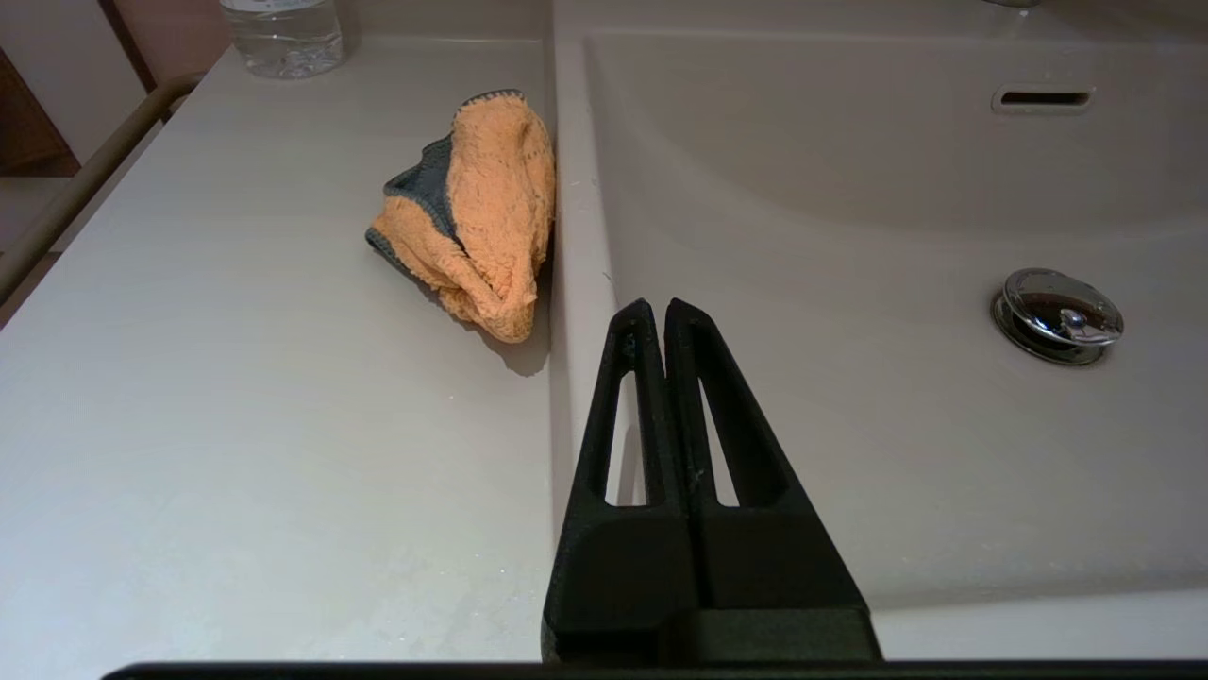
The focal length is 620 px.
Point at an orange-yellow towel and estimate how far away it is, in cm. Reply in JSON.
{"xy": [478, 217], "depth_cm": 22.0}
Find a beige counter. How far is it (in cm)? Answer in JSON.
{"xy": [236, 425], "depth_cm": 22.6}
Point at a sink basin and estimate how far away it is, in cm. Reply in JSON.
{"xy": [850, 236], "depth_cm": 39.4}
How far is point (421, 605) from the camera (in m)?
0.185
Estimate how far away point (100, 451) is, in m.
0.216
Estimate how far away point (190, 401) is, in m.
0.233
